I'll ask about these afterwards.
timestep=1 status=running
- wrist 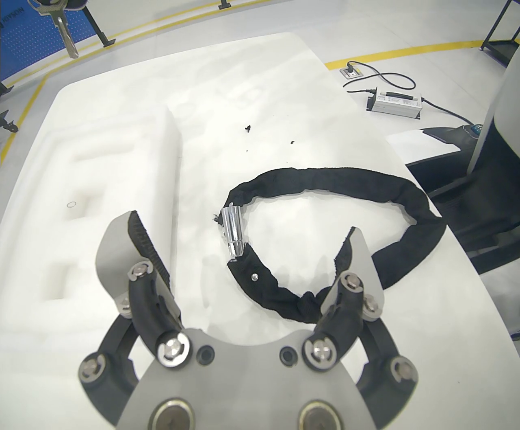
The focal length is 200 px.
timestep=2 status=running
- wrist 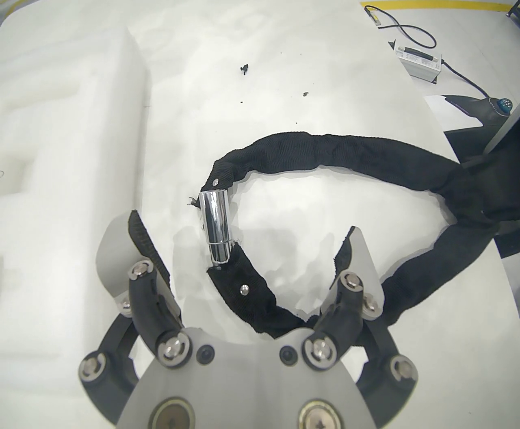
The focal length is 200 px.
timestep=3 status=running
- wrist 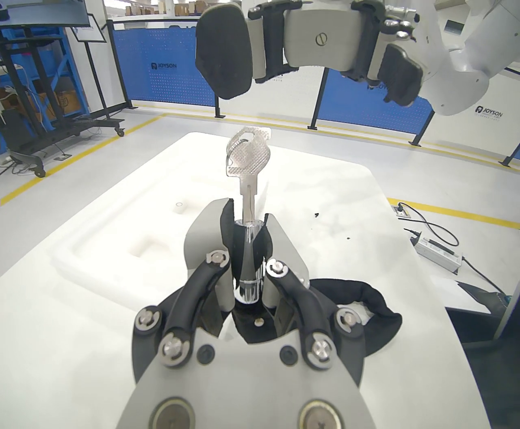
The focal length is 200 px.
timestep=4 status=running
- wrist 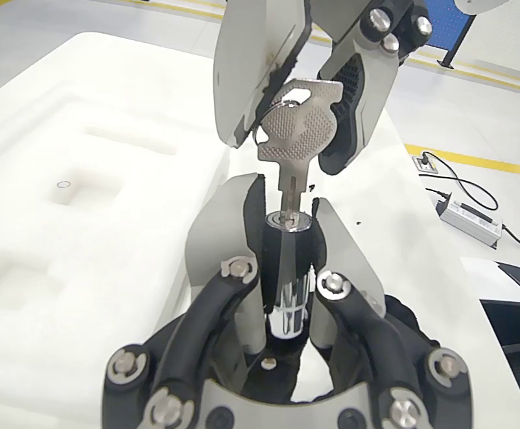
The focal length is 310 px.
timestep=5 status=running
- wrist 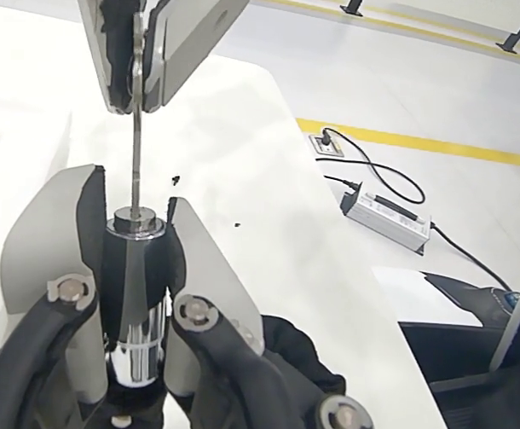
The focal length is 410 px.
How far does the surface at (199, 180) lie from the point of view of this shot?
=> about 41.1 centimeters
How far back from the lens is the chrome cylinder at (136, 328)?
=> about 10.7 centimeters
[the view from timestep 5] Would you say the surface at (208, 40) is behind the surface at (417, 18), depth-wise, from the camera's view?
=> no
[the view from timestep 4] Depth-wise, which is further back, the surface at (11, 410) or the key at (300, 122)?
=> the surface at (11, 410)
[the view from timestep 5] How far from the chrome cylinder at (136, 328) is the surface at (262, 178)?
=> about 35.7 centimeters
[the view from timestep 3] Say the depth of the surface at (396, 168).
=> about 202.0 centimeters
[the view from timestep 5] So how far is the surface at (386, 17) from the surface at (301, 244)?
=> about 344.9 centimeters
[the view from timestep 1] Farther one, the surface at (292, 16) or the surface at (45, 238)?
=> the surface at (292, 16)
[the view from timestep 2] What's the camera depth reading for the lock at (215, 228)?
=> about 12.6 centimeters
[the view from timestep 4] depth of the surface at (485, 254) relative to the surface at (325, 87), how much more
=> about 108.7 centimeters
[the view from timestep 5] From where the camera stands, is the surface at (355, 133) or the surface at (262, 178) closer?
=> the surface at (262, 178)
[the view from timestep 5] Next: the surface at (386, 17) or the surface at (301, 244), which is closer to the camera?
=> the surface at (301, 244)
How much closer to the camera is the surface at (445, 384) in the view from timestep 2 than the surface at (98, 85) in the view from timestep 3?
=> 219.7 centimeters
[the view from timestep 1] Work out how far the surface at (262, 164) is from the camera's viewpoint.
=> about 26.9 centimeters
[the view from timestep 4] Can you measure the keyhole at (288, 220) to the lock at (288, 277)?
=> about 2.0 centimeters
